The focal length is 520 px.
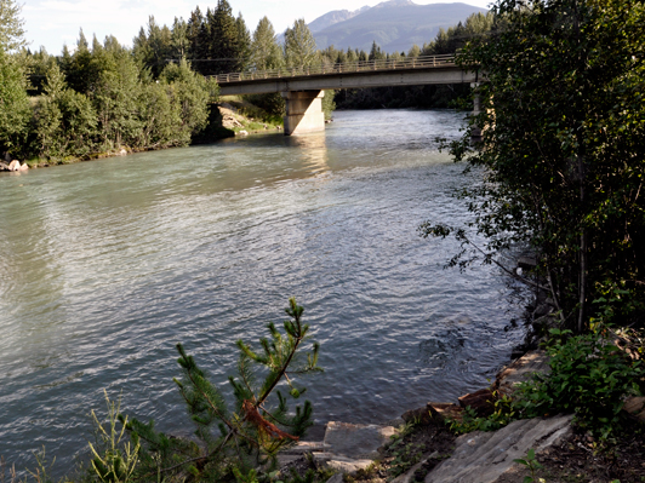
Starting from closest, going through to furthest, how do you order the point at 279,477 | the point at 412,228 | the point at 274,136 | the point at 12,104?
the point at 279,477 < the point at 412,228 < the point at 12,104 < the point at 274,136

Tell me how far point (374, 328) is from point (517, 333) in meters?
3.09

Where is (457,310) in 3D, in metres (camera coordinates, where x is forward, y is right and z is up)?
(12.74, 3.28, -1.68)

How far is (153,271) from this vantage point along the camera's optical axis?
1663 cm

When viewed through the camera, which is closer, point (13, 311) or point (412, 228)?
point (13, 311)

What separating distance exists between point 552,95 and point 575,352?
13.1 ft

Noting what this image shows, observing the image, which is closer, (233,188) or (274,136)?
(233,188)

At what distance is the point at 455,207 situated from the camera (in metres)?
23.3

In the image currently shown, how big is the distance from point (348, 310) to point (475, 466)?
7.93 metres

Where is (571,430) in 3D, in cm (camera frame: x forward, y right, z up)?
(503, 238, -180)

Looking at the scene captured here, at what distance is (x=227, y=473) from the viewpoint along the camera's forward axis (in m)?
6.14

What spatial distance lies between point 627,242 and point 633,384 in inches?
160

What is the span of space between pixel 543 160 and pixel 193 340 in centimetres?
809

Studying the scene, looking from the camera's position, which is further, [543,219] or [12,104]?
[12,104]

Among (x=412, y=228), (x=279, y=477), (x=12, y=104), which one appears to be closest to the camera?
(x=279, y=477)

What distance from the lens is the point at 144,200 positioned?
29.3m

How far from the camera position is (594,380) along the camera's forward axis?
5.34 m

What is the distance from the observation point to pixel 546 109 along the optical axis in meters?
7.87

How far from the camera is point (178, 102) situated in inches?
2449

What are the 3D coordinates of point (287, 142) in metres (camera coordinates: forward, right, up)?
(60.82, -4.06, 11.63)

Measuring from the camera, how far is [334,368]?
1031 centimetres

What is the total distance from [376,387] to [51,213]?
931 inches

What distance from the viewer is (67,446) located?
829 centimetres
